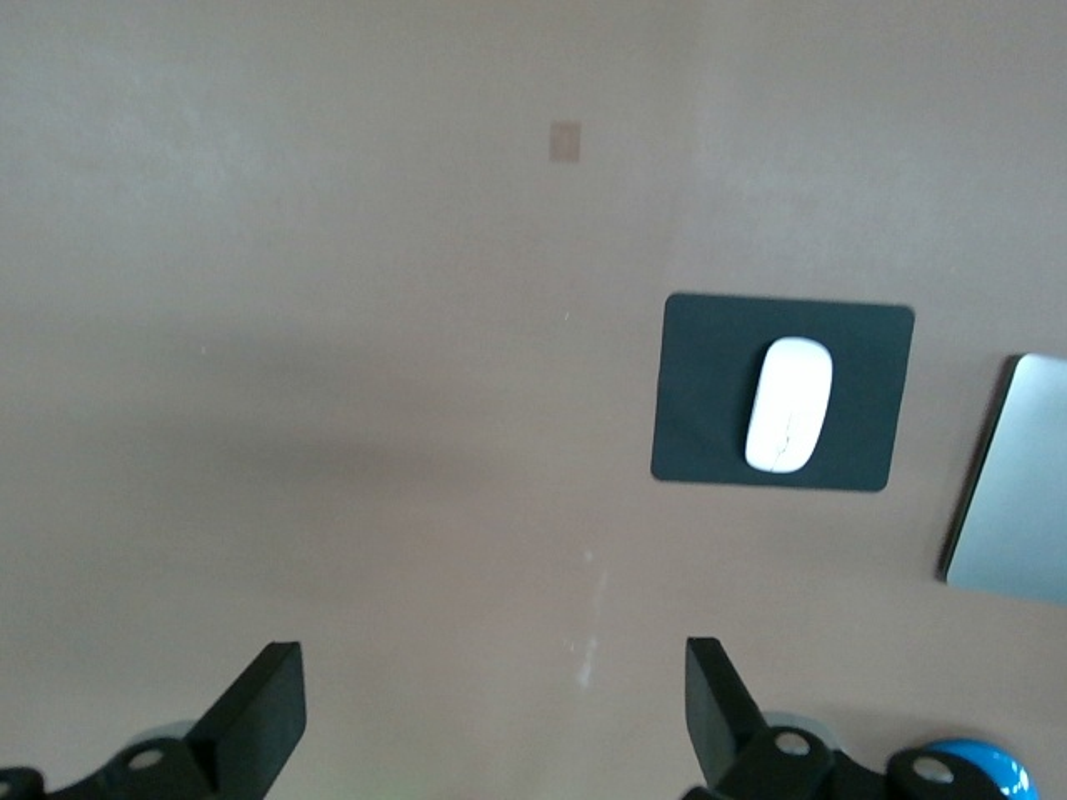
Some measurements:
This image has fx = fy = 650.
how long is the white mouse at (797, 365)
Roughly is fine. Reply in plain English. I make the white mouse at (797, 365) about 0.11 m.
Would a 0.04 m slot accommodate the white mouse at (797, 365) widthwise? Write 1 for yes and 0 for no. 0
Tell me the distance from the viewpoint to the white mouse at (797, 365). Roughly is fine. Reply in plain English. The depth is 0.52 m.
